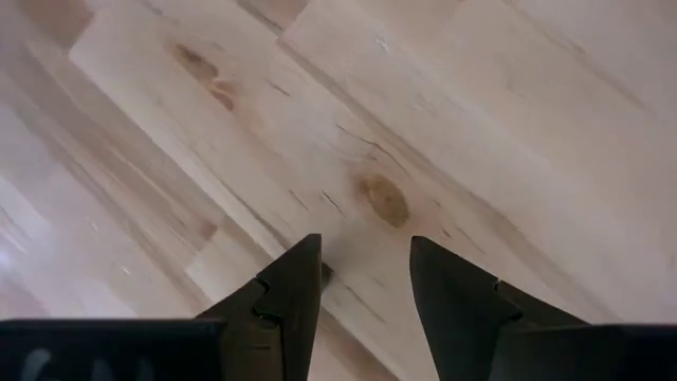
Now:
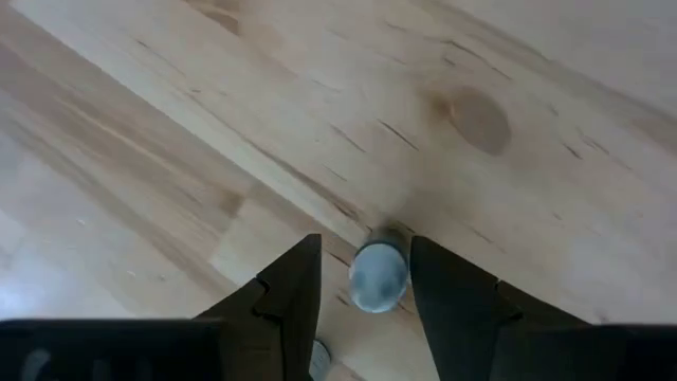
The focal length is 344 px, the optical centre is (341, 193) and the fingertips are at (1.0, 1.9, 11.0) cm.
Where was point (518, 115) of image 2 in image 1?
[414, 202]
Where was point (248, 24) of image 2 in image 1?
[240, 106]
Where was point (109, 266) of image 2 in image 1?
[109, 264]
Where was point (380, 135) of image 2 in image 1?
[319, 201]
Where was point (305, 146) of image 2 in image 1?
[265, 197]
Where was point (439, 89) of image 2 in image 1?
[363, 175]
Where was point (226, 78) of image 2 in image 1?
[218, 140]
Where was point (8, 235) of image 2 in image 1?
[31, 222]
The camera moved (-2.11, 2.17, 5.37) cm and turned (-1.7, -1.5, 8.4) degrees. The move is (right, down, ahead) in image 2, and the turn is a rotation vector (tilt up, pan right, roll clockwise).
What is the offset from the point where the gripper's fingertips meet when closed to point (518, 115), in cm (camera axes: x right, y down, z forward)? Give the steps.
Same point in image 1: (414, 202)
Lens distortion: small
Corrected for the turn = (414, 202) rotated by (1.7, 1.5, -8.4) degrees = (423, 180)
Shift in x = 423 − 518 = -95 px
Pixels from centre = 423 − 341 = 82 px
Depth = (focal length × move right − pixels from centre × move ahead) ÷ shift = (344 × (-2.11) − 82 × 5.37) ÷ (-95) = (-725.84 − 440.34) ÷ (-95) = -1166.18 ÷ (-95) = 12.3 cm
Right of the camera = (x − centre x) × depth ÷ focal length = (518 − 341) × 12.3 ÷ 344 = 6.3 cm
Down from the camera = (y − centre y) × depth ÷ focal length = (115 − 193) × 12.3 ÷ 344 = -2.8 cm
From the fingertips = (right, down, depth) − fingertips = (6.3, -2.8, 12.3) − (1.0, 1.9, 11.0) = (5.3, -4.7, 1.3) cm
Between the fingers? no
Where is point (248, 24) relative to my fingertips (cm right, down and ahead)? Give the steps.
Same point in image 1: (240, 106)
Lens distortion: small
Corrected for the turn = (240, 106) rotated by (1.7, 1.5, -8.4) degrees = (237, 111)
Shift in y = 111 − 24 = 87 px
Pixels from centre = 111 − 193 = -82 px
Depth = (focal length × move down − pixels from centre × move ahead) ÷ shift = (344 × 2.17 − (-82) × 5.37) ÷ 87 = (746.48 − (-440.34)) ÷ 87 = 1186.82 ÷ 87 = 13.6 cm
Right of the camera = (x − centre x) × depth ÷ focal length = (248 − 341) × 13.6 ÷ 344 = -3.7 cm
Down from the camera = (y − centre y) × depth ÷ focal length = (24 − 193) × 13.6 ÷ 344 = -6.7 cm
From the fingertips = (right, down, depth) − fingertips = (-3.7, -6.7, 13.6) − (1.0, 1.9, 11.0) = (-4.7, -8.6, 2.6) cm
Between the fingers? no
